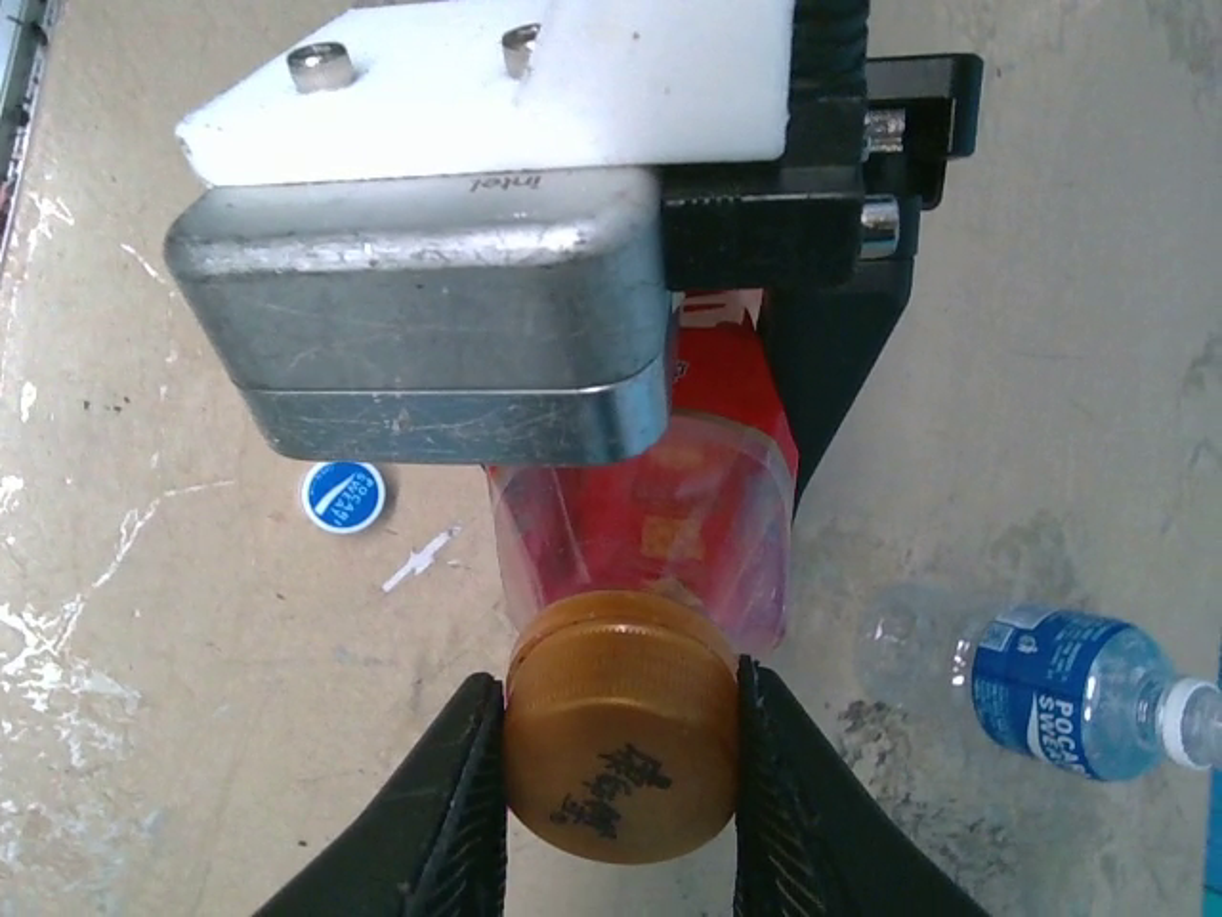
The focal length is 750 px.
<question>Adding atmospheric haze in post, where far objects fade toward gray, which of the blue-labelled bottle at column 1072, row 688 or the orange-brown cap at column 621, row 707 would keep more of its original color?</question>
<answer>the orange-brown cap</answer>
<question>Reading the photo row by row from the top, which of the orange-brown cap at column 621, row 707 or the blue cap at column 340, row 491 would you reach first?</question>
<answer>the blue cap</answer>
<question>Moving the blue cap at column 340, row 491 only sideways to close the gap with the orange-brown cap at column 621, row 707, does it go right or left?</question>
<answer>right</answer>
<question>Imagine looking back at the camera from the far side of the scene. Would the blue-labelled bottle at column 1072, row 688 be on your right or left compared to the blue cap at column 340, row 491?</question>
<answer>left</answer>
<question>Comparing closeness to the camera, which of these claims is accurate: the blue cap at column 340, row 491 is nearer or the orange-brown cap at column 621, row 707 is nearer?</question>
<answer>the orange-brown cap is nearer</answer>
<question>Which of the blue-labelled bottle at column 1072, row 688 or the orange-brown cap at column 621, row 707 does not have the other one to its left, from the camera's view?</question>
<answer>the orange-brown cap</answer>
